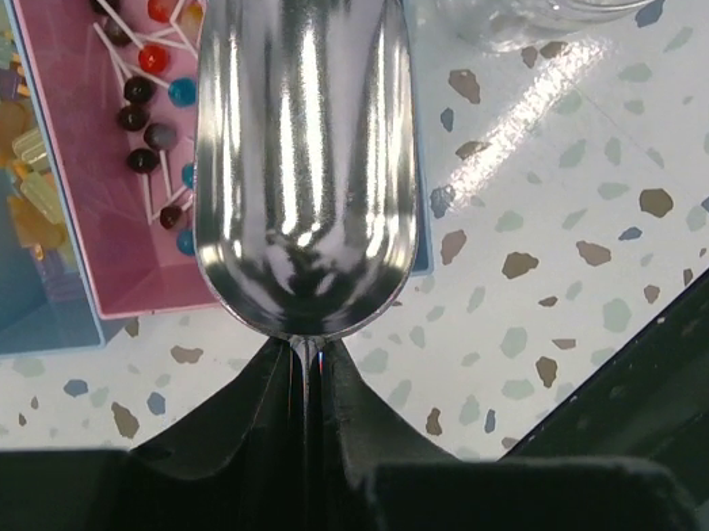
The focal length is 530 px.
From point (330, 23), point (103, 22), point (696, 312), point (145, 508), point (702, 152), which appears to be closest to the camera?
point (145, 508)

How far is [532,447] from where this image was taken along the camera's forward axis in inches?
12.92

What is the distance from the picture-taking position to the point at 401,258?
13.1 cm

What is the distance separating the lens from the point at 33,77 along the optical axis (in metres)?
0.20

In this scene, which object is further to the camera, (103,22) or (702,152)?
(702,152)

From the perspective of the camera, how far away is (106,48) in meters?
0.25

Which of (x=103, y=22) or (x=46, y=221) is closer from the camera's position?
(x=103, y=22)

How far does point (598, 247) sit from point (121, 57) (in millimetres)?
269

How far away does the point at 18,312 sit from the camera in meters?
0.28

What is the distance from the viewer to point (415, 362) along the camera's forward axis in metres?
0.31

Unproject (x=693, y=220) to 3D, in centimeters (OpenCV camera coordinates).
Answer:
(18.2, -2.4, 28.6)

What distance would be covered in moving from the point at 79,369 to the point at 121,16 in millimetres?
205

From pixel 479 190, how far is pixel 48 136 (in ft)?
0.67

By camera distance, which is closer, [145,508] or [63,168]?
[145,508]

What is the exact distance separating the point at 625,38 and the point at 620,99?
0.03m

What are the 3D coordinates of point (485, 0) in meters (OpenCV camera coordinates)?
(0.064, -0.129, 0.256)

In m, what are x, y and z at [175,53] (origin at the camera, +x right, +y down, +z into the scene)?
(-0.089, -0.105, 0.256)

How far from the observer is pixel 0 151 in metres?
0.27

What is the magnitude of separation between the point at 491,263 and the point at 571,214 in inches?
1.94

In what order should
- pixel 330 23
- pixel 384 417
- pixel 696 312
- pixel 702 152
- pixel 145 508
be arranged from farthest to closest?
pixel 696 312 > pixel 702 152 > pixel 330 23 > pixel 384 417 > pixel 145 508

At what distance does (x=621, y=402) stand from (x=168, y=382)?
271 millimetres

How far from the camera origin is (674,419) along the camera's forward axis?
0.32m

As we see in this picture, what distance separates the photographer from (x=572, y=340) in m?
0.31
